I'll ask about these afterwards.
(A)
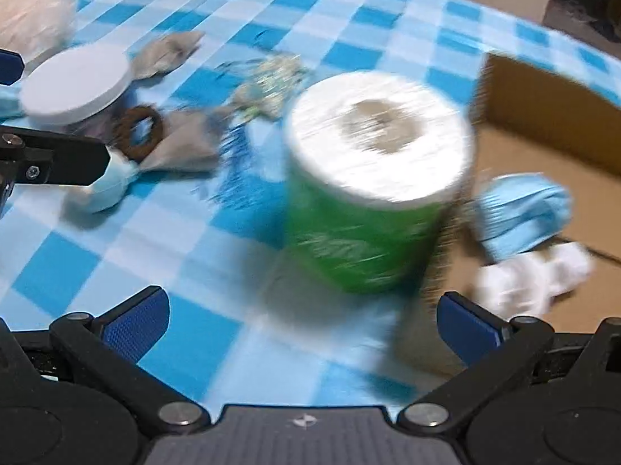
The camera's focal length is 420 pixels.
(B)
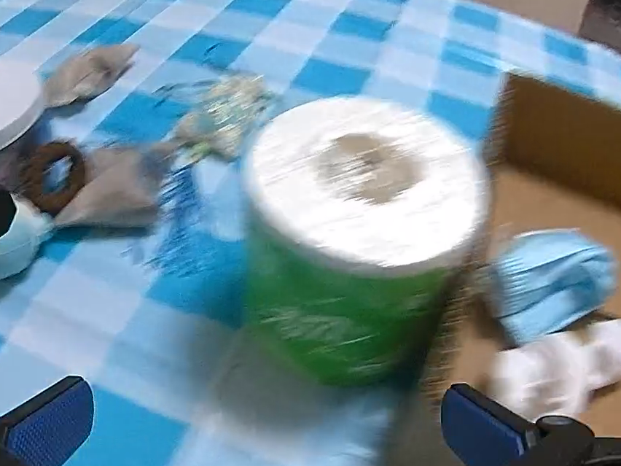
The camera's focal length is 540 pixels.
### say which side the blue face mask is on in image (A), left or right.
right

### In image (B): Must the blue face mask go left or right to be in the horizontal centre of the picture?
left

